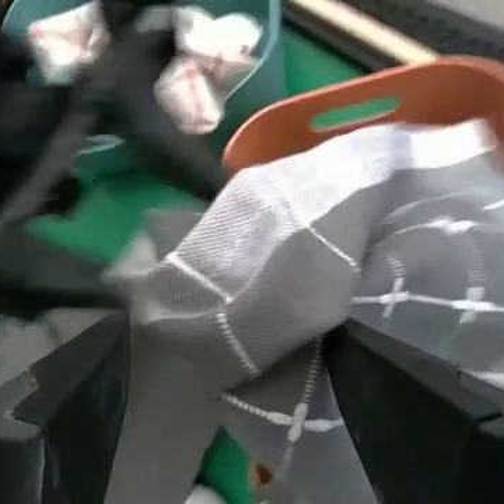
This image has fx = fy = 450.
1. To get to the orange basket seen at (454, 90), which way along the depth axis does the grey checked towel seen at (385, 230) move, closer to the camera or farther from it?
farther
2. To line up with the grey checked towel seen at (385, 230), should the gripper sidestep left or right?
right
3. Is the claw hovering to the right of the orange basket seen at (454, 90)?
nope
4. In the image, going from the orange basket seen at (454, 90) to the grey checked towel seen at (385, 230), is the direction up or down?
down
